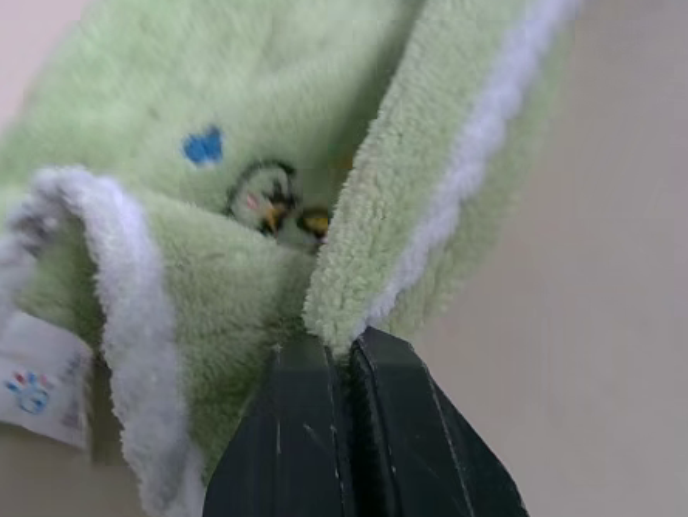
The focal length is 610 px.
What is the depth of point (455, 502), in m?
0.061
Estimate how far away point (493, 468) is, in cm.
6.5
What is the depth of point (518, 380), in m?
0.117
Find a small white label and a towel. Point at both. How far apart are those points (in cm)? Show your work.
Small white label: at (33, 384), depth ≈ 13.5 cm
Towel: at (272, 144), depth ≈ 14.3 cm
Gap in the image plane ≈ 7.6 cm
Depth gap = 14.3 - 13.5 = 0.8 cm
Straight-line distance = √(gap in the image plane² + depth gap²) = √(7.6² + 0.8²) = 7.6 cm
